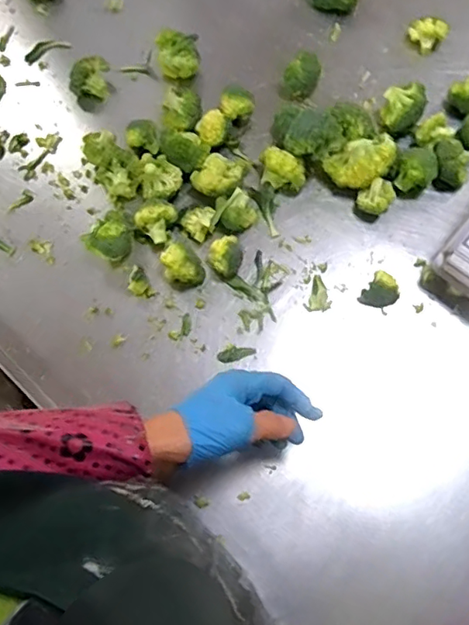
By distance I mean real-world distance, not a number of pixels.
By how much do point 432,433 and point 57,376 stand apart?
0.39 m

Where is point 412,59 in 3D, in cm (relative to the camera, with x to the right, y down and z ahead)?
(22.4, -31.9, 69.6)

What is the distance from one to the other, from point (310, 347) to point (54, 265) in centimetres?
30.1

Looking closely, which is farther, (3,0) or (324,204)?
(3,0)

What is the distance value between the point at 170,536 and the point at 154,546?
0.54 inches

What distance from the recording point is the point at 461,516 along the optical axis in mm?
523

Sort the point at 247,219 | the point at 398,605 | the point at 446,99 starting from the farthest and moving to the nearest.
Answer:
the point at 446,99, the point at 247,219, the point at 398,605

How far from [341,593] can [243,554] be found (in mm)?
98

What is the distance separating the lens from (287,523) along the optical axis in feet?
1.74

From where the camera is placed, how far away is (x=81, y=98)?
68.5 cm

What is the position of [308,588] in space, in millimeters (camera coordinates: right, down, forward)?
(69, 260, 510)

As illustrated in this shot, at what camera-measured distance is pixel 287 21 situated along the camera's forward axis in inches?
28.41

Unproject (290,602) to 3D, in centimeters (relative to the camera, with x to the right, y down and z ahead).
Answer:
(5.2, 27.1, 50.6)

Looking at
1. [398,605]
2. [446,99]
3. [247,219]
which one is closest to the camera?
[398,605]

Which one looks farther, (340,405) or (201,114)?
(201,114)

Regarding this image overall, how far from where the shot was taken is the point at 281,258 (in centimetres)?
61.2

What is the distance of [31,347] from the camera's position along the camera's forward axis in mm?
588

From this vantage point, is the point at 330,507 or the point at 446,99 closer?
the point at 330,507

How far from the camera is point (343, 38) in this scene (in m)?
0.71

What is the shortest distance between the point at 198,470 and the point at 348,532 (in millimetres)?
158

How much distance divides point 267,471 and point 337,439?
3.04 inches

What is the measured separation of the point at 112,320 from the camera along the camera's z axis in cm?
59.6

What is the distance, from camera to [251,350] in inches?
22.82
